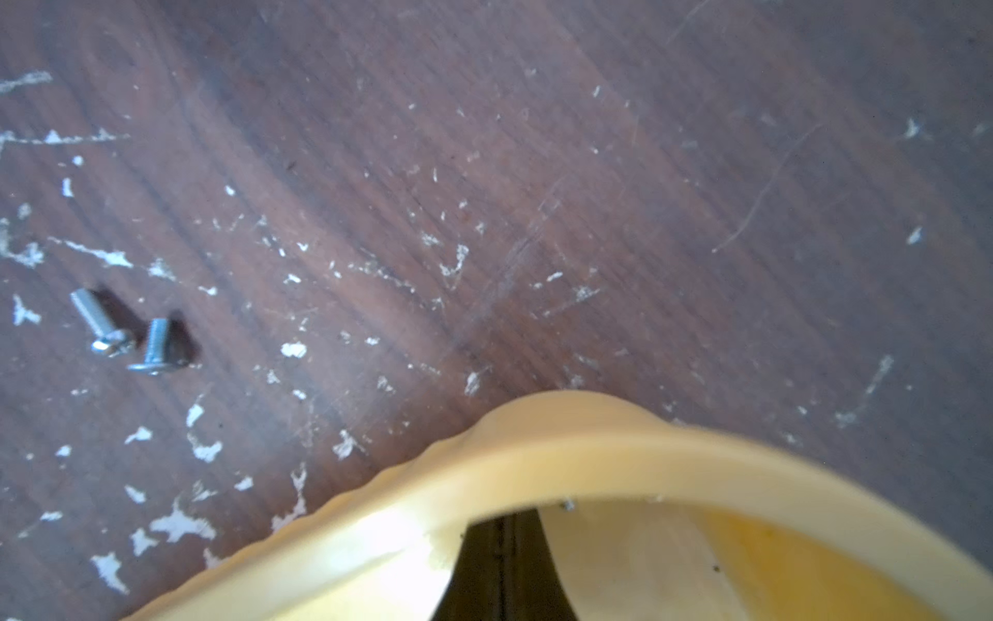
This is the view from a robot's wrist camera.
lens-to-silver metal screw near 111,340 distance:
103 mm.
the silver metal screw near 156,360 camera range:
102 mm.
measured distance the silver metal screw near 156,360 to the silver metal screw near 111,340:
15 mm.
